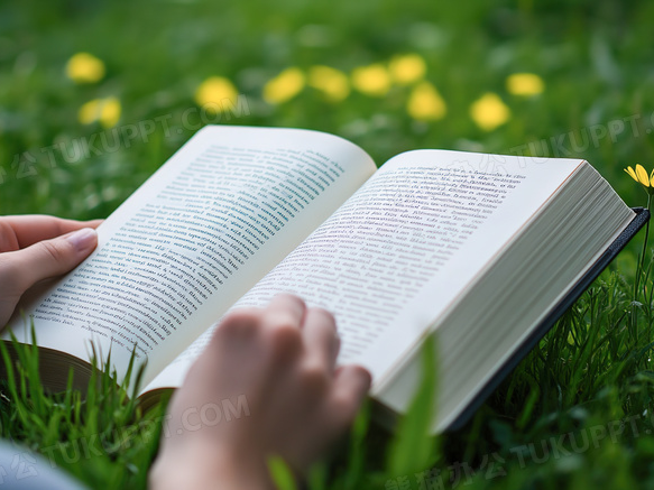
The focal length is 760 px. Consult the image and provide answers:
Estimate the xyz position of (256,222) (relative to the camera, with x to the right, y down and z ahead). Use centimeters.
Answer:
(-13, -4, 139)

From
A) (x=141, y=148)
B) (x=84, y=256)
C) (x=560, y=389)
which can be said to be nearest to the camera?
(x=560, y=389)

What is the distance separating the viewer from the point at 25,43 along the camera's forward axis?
3787 millimetres

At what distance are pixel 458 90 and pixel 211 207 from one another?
1.62 metres

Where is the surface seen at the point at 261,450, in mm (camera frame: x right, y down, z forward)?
(-80, 251, 928)

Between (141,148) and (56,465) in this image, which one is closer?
(56,465)

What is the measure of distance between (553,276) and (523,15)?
8.35 ft

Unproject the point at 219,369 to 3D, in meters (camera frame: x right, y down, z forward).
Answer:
(-0.14, 0.16, 0.98)

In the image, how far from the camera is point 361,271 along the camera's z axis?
1.15m

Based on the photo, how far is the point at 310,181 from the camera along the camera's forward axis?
146cm

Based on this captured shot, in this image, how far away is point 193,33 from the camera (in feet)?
11.9

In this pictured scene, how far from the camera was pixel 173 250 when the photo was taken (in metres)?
1.34

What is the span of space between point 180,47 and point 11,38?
1.06 meters

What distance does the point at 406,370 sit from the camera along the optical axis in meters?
0.98

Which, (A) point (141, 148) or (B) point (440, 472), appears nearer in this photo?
(B) point (440, 472)

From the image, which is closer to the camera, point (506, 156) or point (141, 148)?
point (506, 156)

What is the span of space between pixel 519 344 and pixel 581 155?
1.28 m

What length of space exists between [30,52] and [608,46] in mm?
2609

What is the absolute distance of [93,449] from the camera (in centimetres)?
104

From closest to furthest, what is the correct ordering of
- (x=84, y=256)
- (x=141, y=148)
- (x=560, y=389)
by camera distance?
(x=560, y=389) < (x=84, y=256) < (x=141, y=148)

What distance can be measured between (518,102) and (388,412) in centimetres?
197

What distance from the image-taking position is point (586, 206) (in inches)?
46.4

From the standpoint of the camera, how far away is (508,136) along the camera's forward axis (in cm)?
237
